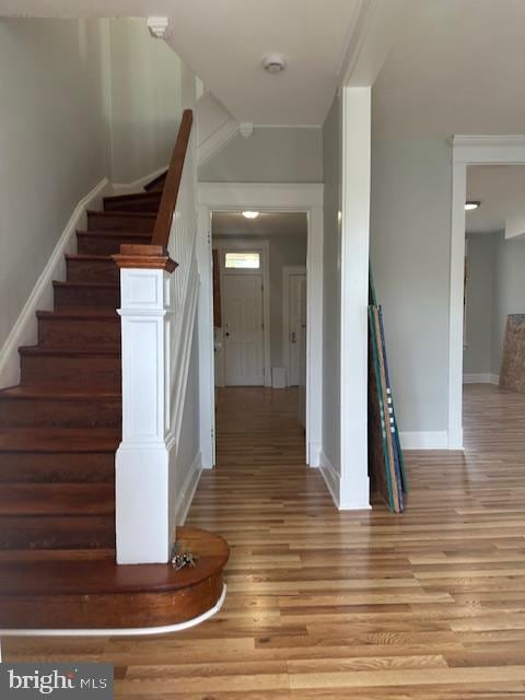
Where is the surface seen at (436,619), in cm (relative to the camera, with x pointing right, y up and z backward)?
(66, -101, -168)

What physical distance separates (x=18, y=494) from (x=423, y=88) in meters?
3.25

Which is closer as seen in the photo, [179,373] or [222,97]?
[179,373]

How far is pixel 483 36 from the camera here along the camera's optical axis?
7.64 feet

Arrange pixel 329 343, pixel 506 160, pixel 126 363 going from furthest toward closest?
pixel 506 160 → pixel 329 343 → pixel 126 363

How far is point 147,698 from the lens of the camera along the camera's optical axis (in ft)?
4.39

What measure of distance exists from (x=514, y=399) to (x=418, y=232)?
11.7 ft

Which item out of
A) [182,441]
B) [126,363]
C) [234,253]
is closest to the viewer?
[126,363]

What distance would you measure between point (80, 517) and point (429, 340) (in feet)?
9.92

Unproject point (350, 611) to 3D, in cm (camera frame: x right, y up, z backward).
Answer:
(34, -101, -172)

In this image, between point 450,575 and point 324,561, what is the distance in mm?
553

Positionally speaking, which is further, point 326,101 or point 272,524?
point 326,101

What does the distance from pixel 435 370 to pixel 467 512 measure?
1426 mm

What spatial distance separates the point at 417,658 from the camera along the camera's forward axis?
4.86ft

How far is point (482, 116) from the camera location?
3.30 metres

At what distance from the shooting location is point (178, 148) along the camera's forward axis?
2605mm

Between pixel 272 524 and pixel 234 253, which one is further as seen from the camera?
pixel 234 253

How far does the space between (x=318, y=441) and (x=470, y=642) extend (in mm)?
2001

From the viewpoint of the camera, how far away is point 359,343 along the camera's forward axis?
2670 millimetres

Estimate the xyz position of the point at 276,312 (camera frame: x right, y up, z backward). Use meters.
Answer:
(0.24, 0.65, -7.74)

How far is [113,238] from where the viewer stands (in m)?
3.16

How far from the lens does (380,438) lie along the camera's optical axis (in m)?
2.73

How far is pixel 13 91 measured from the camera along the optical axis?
241cm
